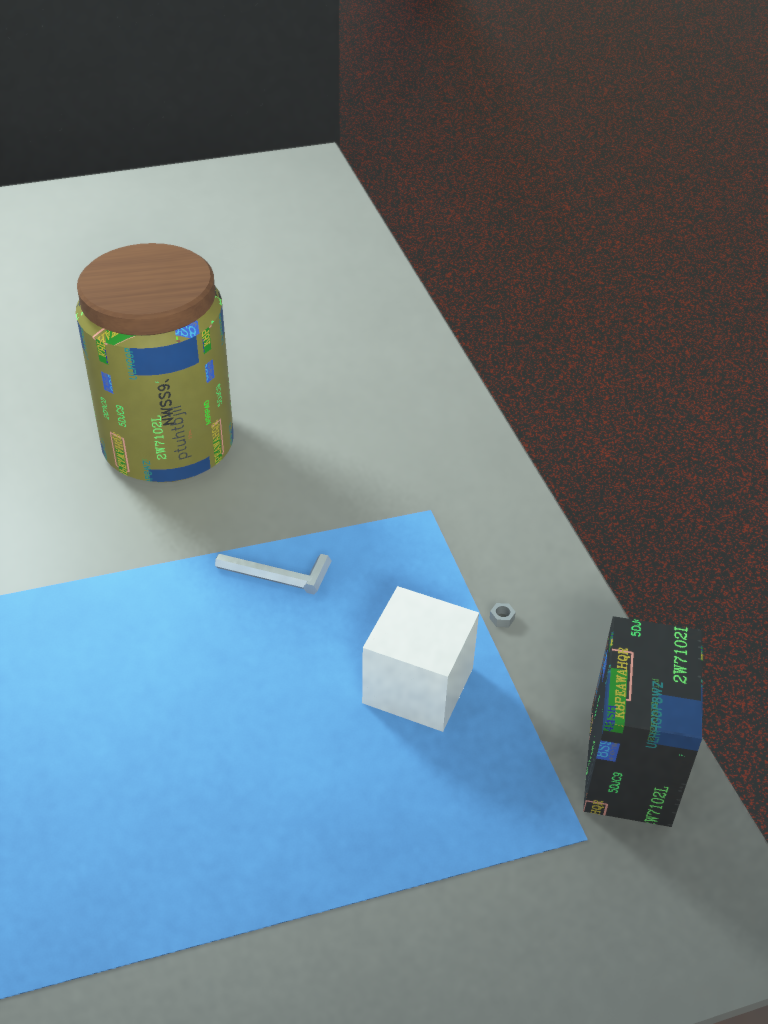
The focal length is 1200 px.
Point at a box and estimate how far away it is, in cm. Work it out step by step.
Pixel: (644, 721)
Endpoints: (631, 819), (662, 624)
Size in the image = sqrt((662 - 631)^2 + (819 - 624)^2) = 197 px
Actual size: about 10.0 cm
Depth = focal length * actual size / size in the image = 1200 * 10.0 / 197 = 60.9 cm
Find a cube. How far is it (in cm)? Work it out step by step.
Pixel: (419, 658)
Endpoints: (397, 715), (438, 599)
Size in the image = sqrt((438 - 397)^2 + (715 - 599)^2) = 123 px
Actual size: about 6.7 cm
Depth = focal length * actual size / size in the image = 1200 * 6.7 / 123 = 65.4 cm
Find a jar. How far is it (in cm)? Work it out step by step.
Pixel: (156, 361)
Endpoints: (143, 243), (164, 481)
Size in the image = sqrt((164 - 143)^2 + (481 - 243)^2) = 239 px
Actual size: about 15.0 cm
Depth = focal length * actual size / size in the image = 1200 * 15.0 / 239 = 75.3 cm
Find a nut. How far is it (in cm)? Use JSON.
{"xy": [502, 610], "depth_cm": 70.5}
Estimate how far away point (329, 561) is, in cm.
72.7
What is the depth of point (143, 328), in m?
0.696
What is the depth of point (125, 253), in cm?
73.8
